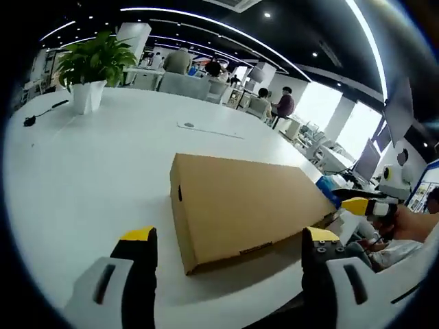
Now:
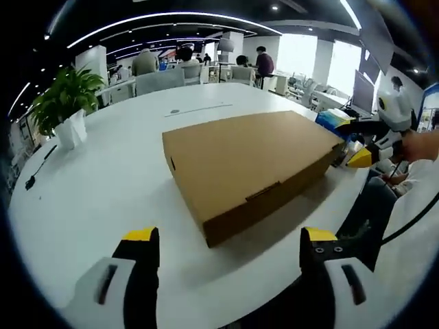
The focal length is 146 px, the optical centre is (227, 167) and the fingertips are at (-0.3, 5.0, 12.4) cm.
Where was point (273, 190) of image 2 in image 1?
[264, 248]
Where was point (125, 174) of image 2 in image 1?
[123, 171]
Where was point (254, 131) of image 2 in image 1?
[260, 182]
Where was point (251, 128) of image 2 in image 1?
[258, 178]
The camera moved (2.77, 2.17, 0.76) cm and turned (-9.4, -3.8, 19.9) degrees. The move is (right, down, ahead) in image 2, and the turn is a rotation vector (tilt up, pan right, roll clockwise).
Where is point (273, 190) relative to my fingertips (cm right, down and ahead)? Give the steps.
Match in image 1: (264, 248)
Lens distortion: too large to triangulate
Estimated depth ≈ 13.9 cm
Right of the camera ≈ 4.6 cm
Down from the camera ≈ 2.3 cm
Offset = (right, down, depth) - fingertips = (4.6, 2.3, 13.9) - (-0.3, 5.0, 12.4) = (4.9, -2.7, 1.5) cm
Is that point where the fingertips would close? no
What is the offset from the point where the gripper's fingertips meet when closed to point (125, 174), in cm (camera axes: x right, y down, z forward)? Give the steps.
Match in image 1: (123, 171)
Lens distortion: too large to triangulate
Estimated depth ≈ 25.8 cm
Right of the camera ≈ -22.1 cm
Down from the camera ≈ 1.4 cm
Offset = (right, down, depth) - fingertips = (-22.1, 1.4, 25.8) - (-0.3, 5.0, 12.4) = (-21.8, -3.6, 13.4) cm
Is that point where the fingertips would close? no
